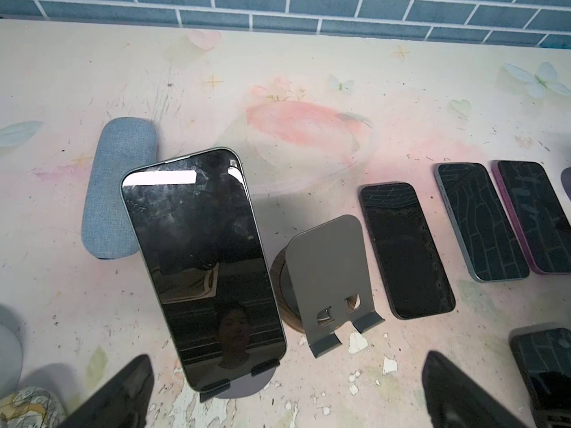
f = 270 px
Input: Which side of the dark phone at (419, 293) do I put my fingers on to slide it closer to the gripper, left or right, in the camera view?
Output: right
Input: Which way, right or left, is the correct direction to pan the camera to centre the dark phone?
Output: right
